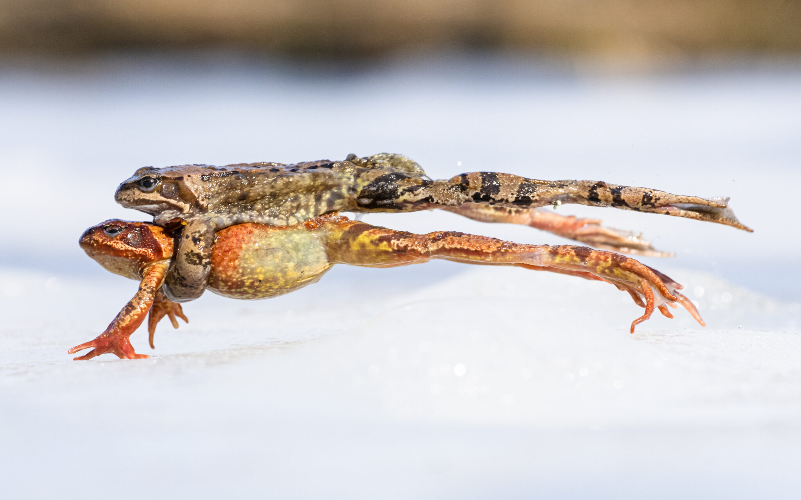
Q1. The surface at (x=303, y=396) from the frog at (x=319, y=250), distance?
A: 5.6 centimeters B: 3.8 centimeters
A1. A

Q2. is the surface at (x=413, y=199) behind the surface at (x=250, y=424) depth-wise
A: No B: Yes
A2. B

Q3. What distance is the frog at (x=319, y=250) from the camera at?
A: 15.8 centimeters B: 24.9 centimeters C: 10.0 centimeters
A3. B

Q4. What's the camera's distance to the surface at (x=121, y=404)?
A: 6.0 centimeters B: 36.7 centimeters C: 11.0 centimeters D: 20.1 centimeters
A4. D

Q5. Need depth of the surface at (x=303, y=396) from the camera.
A: 20.2 centimeters B: 12.7 centimeters
A5. A

Q6. Distance from the surface at (x=250, y=424) to the surface at (x=121, y=404)?
A: 6.0 centimeters B: 2.8 centimeters
A6. B

